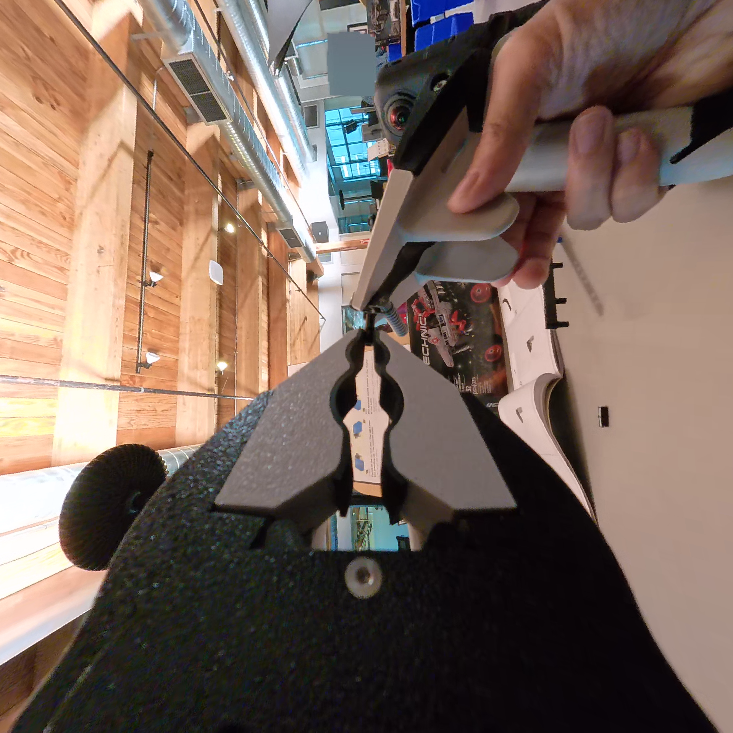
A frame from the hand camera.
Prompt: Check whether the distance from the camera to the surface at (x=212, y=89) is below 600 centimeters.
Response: Yes.

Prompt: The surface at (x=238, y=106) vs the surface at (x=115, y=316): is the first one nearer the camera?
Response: No.

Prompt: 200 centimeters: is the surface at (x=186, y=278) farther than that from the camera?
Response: Yes.

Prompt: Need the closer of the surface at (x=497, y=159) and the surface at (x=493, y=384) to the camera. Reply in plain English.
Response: The surface at (x=497, y=159) is closer.

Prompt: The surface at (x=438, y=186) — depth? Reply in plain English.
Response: Roughly 14 centimeters from the viewpoint.

